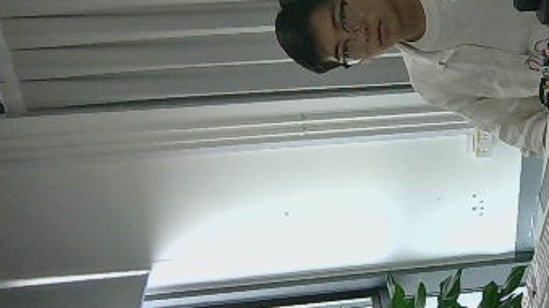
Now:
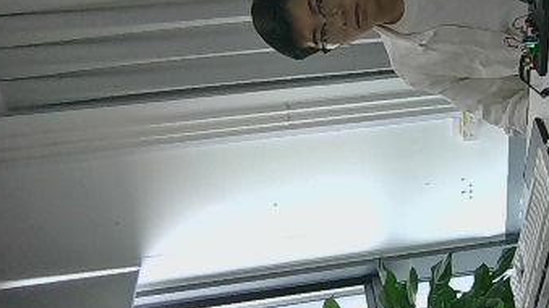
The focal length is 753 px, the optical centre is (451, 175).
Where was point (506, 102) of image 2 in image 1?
[523, 123]
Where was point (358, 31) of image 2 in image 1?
[380, 47]
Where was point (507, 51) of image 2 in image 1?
[527, 72]
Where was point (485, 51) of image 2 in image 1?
[504, 71]
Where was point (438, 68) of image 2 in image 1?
[456, 87]
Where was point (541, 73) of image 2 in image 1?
out of view
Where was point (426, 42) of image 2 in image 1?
[446, 61]
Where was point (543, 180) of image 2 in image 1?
out of view
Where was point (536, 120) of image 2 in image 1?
out of view
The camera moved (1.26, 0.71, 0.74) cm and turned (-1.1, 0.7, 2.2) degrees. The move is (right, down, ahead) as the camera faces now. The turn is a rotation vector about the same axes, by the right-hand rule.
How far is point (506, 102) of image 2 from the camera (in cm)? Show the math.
In image 1: (523, 123)
Lens distortion: small
Without the rotation = (523, 123) rotated by (1.1, -0.7, -2.2) degrees = (512, 106)
Shift in x = 512 - 506 = 6 px, too small to triangulate
Estimated depth ≈ 168.9 cm
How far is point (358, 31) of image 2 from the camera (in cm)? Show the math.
In image 1: (380, 47)
Lens distortion: small
Without the rotation = (380, 47) rotated by (1.1, -0.7, -2.2) degrees = (365, 35)
Shift in x = 365 - 358 = 7 px, too small to triangulate
Estimated depth ≈ 153.0 cm
